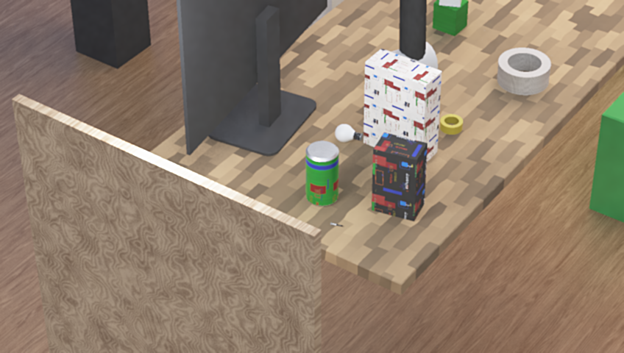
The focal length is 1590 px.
### Is it more than 7 m from the camera to the spot at pixel (245,113)? Reply YES or NO.
NO

### So how far away from us is the spot at pixel (300,15) in this picture?
3.46 m

### How far away from the viewer does the block at pixel (450,18) sit?
3.67 m

### In terms of distance to the camera, which is greater: the spot at pixel (394,1) or the spot at pixel (73,210)?
the spot at pixel (394,1)

### Give me the range from the camera to the can at pixel (321,173).
3.15 m

### How far is it from the can at pixel (321,173) over to the block at pixel (450,18)?
0.70 m

